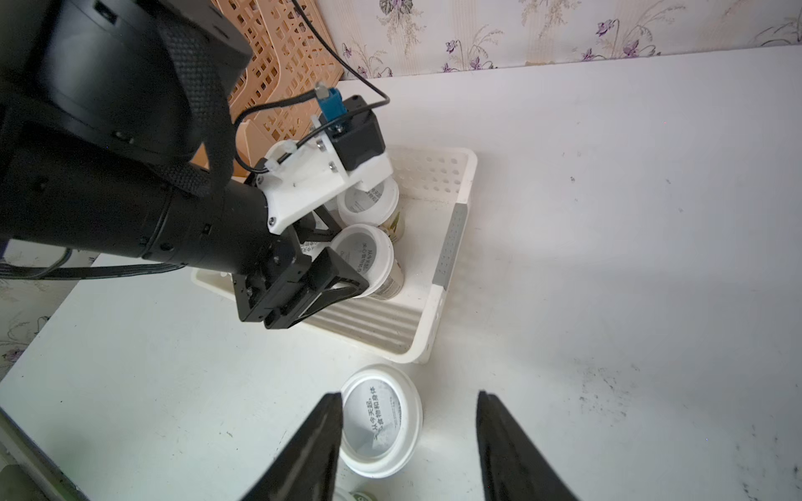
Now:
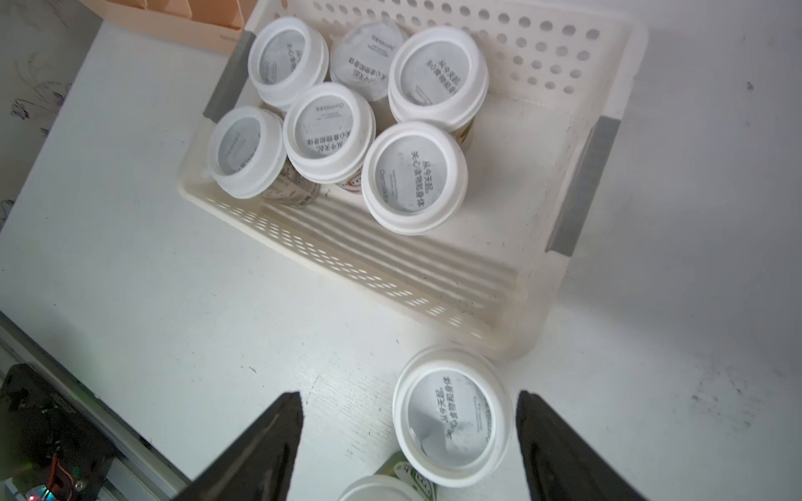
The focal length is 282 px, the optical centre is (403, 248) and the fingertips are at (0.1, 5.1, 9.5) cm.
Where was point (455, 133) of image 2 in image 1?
[384, 226]
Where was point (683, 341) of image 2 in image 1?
[564, 353]
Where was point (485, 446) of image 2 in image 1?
[397, 435]
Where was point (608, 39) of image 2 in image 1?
[461, 162]
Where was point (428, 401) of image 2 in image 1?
[362, 414]
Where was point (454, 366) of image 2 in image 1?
[374, 374]
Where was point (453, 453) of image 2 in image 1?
[377, 449]
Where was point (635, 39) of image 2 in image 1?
[470, 160]
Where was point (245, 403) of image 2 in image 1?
[219, 469]
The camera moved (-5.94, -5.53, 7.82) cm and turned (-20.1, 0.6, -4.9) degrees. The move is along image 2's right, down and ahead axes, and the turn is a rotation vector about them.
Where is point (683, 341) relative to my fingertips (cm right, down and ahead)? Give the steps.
In image 1: (564, 353)
Lens distortion: small
Without the rotation = (564, 353) rotated by (20.1, -0.6, 4.9) degrees = (544, 261)
Disparity in x = 544 - 683 = -139 px
Pixels from centre = 544 - 403 = 141 px
Depth = (focal length * move right - pixels from centre * move ahead) / disparity = (282 * (-5.94) - 141 * 7.82) / (-139) = (-1675.08 - 1102.62) / (-139) = -2777.7 / (-139) = 20.0 cm
Right of the camera ≈ 19.9 cm
Down from the camera ≈ 6.2 cm
From the fingertips = (right, down, depth) - fingertips = (19.9, 6.2, 20.0) - (0.1, 5.1, 9.5) = (19.8, 1.1, 10.5) cm
Would the fingertips close on that exact spot? no
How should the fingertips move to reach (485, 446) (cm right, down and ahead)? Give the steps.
In image 1: (397, 435)
Lens distortion: small
Without the rotation = (397, 435) rotated by (20.1, -0.6, 4.9) degrees = (385, 315)
Disparity in y = 315 - 446 = -131 px
Pixels from centre = 315 - 248 = 67 px
Depth = (focal length * move down - pixels from centre * move ahead) / disparity = (282 * (-5.53) - 67 * 7.82) / (-131) = (-1559.46 - 523.94) / (-131) = -2083.4 / (-131) = 15.9 cm
Right of the camera ≈ 4.6 cm
Down from the camera ≈ 10.4 cm
From the fingertips = (right, down, depth) - fingertips = (4.6, 10.4, 15.9) - (0.1, 5.1, 9.5) = (4.5, 5.3, 6.4) cm
Would the fingertips close on that exact spot? no
